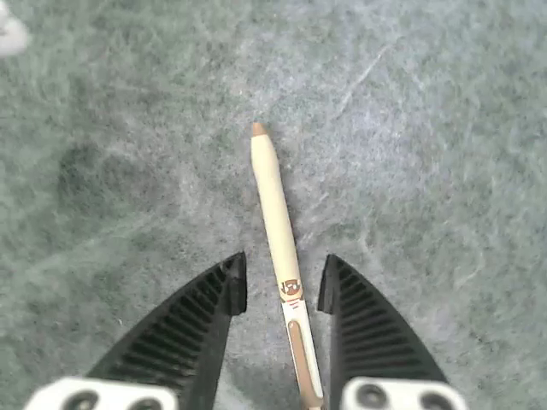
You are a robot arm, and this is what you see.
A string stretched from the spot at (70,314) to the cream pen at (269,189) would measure 109 mm.
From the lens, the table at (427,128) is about 168 mm away.
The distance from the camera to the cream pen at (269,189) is 163 mm.
